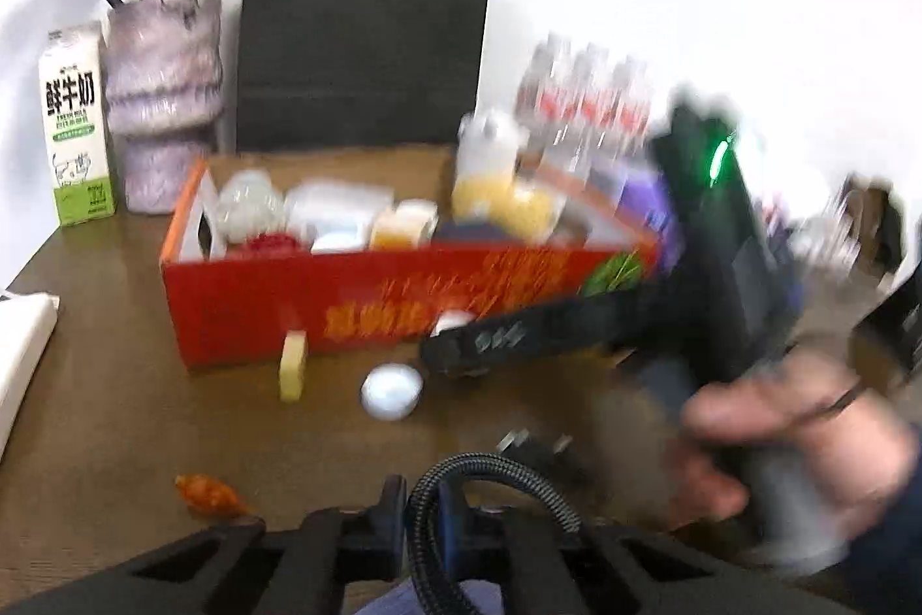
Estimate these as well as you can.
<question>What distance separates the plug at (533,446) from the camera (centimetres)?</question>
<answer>23.9 centimetres.</answer>
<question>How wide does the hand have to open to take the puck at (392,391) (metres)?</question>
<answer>0.032 metres.</answer>
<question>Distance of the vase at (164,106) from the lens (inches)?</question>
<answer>14.8 inches.</answer>
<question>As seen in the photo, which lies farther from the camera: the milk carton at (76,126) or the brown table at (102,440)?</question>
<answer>The milk carton.</answer>
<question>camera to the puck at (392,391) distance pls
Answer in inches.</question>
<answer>10.0 inches.</answer>
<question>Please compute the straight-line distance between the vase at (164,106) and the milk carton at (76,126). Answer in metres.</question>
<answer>0.114 metres.</answer>
